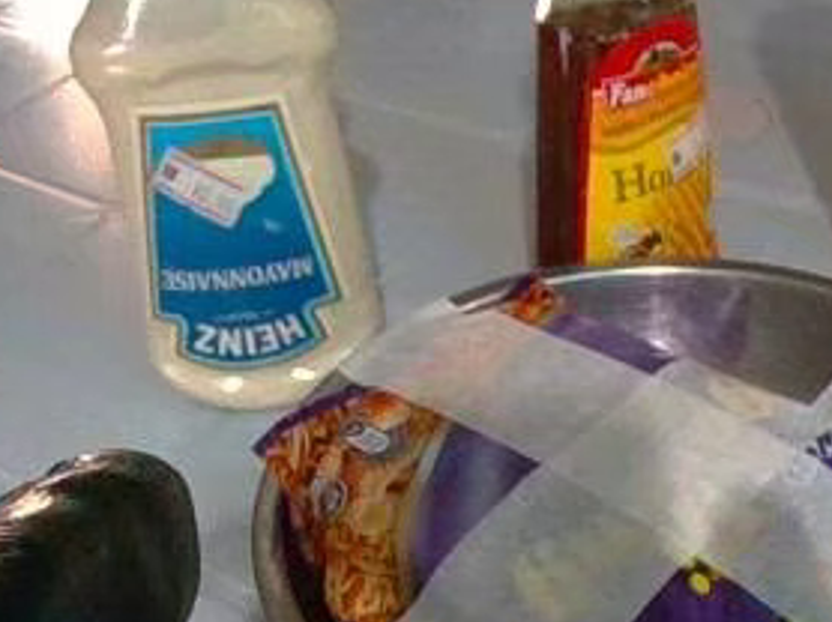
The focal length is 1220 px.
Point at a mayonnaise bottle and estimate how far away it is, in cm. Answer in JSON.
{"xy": [205, 40], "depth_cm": 26.8}
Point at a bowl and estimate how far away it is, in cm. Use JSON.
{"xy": [785, 330], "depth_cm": 29.1}
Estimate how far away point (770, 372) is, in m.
0.29
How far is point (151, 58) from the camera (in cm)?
26.8
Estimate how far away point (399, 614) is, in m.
0.23
